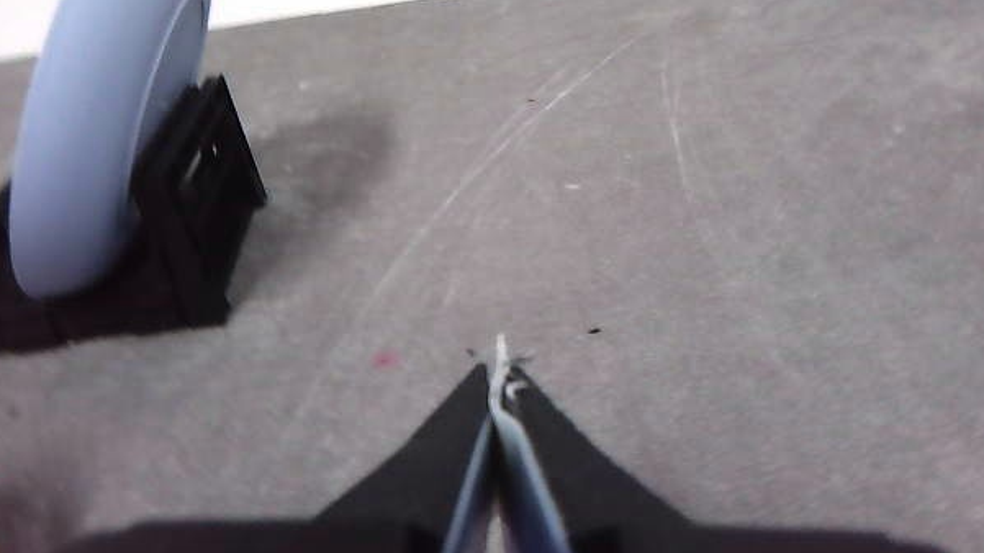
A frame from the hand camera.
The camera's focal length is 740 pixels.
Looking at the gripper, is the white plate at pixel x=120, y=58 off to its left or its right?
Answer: Left
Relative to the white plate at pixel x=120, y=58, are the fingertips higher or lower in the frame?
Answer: Lower
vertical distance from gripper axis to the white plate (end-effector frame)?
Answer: Up 37 millimetres
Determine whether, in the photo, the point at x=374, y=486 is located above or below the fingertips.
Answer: Below
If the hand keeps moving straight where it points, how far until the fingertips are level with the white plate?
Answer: 156 millimetres
